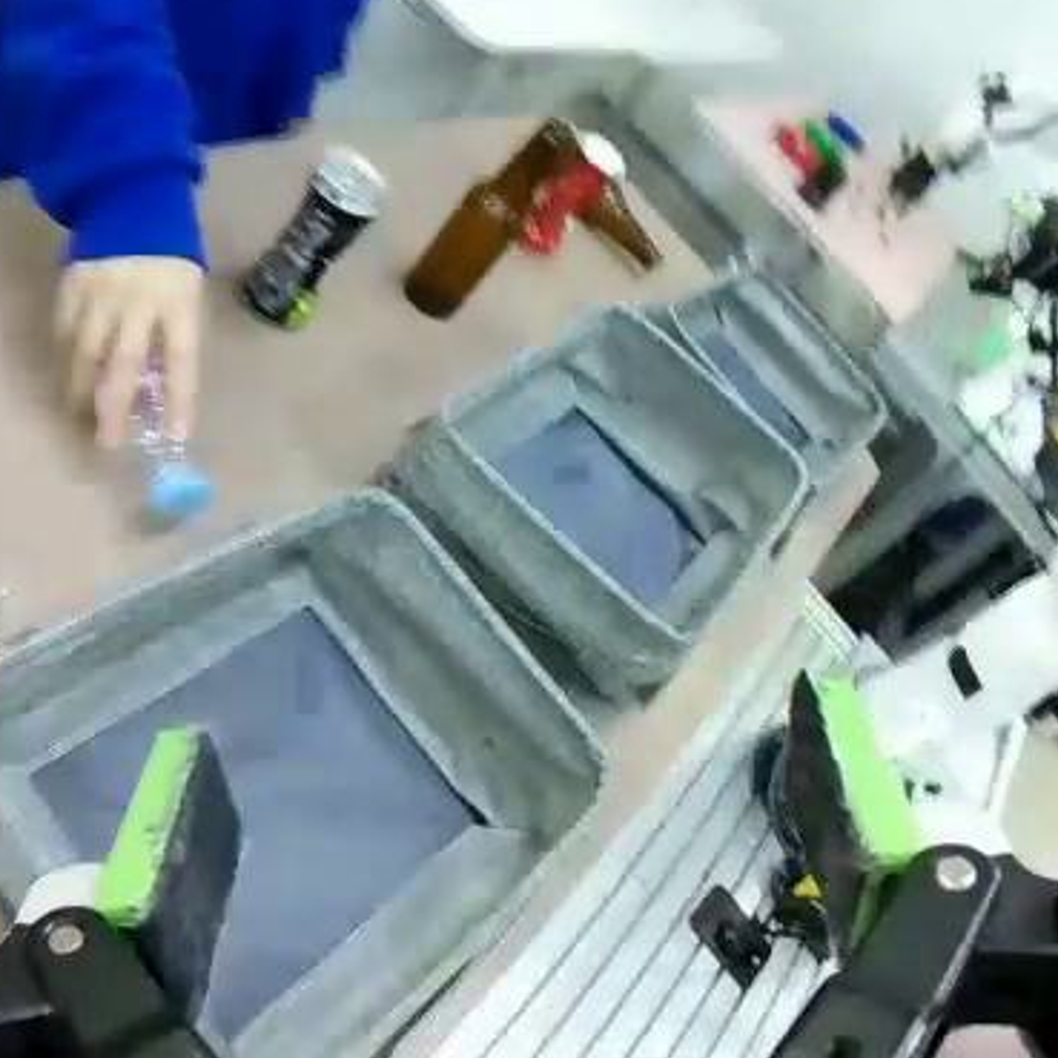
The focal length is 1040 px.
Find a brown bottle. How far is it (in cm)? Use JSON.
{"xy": [465, 250], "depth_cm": 79.7}
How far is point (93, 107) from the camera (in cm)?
57.5
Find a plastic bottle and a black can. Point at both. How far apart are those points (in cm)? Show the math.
Plastic bottle: pixel (170, 488), depth ≈ 56.3 cm
Black can: pixel (342, 196), depth ≈ 65.3 cm
Offset across the image ≈ 20.4 cm
Depth offset = 65.3 − 56.3 = 9.0 cm
Total distance = √(offset across the image² + depth offset²) = √(20.4² + 9.0²) = 22.3 cm
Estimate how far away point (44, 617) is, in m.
0.501
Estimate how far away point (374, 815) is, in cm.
53.7
